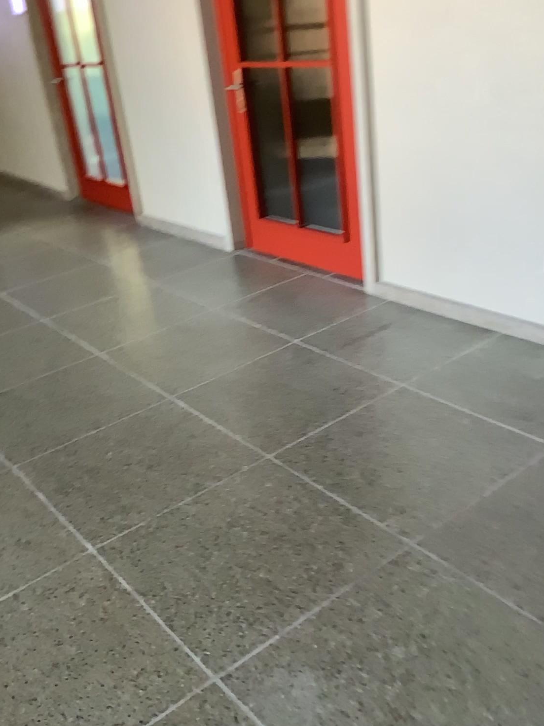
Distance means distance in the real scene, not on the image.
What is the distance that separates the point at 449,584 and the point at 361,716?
1.54 ft

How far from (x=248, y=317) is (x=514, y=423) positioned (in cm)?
158

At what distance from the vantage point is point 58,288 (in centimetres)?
460

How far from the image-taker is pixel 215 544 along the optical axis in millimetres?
2314

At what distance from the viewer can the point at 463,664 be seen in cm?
181

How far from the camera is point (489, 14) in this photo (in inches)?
115

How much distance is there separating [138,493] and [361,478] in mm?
746

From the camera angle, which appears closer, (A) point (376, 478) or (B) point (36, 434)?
(A) point (376, 478)

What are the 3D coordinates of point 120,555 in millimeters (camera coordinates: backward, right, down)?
(-2316, -453, 576)

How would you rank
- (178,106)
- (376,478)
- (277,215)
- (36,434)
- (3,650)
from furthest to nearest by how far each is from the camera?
(178,106), (277,215), (36,434), (376,478), (3,650)

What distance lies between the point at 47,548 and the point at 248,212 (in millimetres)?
2833

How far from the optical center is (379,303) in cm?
383

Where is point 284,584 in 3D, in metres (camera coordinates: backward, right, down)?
(-2.13, 0.04, 0.61)

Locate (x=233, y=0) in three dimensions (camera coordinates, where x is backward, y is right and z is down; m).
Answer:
(-4.39, -0.22, -2.07)

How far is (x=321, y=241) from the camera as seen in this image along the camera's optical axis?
427 cm

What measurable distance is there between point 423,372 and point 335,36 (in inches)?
64.1

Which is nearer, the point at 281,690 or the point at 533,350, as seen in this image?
the point at 281,690

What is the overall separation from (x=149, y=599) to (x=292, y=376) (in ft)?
4.30

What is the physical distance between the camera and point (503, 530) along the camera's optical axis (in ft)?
7.27

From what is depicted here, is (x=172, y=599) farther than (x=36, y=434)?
No

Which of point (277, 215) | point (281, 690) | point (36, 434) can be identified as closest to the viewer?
point (281, 690)

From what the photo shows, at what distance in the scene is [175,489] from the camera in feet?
8.50

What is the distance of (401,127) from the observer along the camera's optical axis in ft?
11.4
